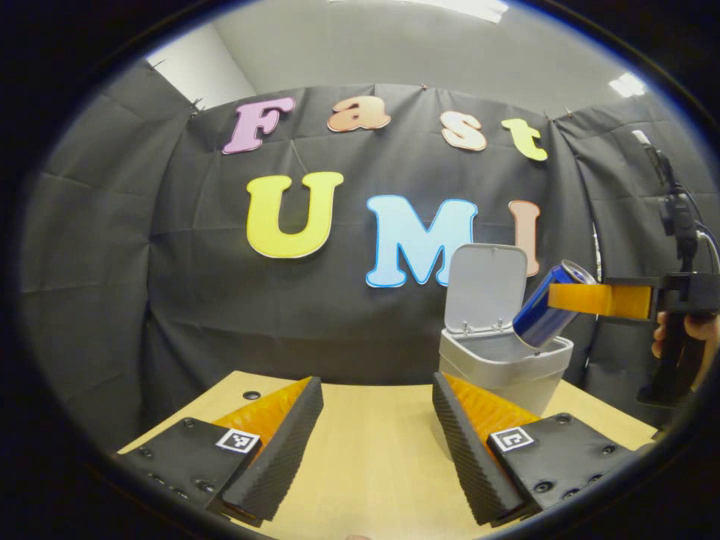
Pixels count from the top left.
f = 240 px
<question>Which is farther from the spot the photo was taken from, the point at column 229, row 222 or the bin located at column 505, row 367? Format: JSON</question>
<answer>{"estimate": "point at column 229, row 222"}</answer>
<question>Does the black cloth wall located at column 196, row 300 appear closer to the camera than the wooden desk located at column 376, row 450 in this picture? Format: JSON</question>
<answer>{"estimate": false}</answer>
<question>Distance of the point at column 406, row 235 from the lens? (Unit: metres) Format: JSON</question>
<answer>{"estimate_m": 0.735}</answer>
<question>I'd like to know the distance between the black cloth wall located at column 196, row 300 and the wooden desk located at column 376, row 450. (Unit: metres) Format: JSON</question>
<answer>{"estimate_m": 0.796}</answer>
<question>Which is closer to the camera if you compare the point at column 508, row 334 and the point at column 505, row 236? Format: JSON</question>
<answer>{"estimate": "point at column 508, row 334"}</answer>
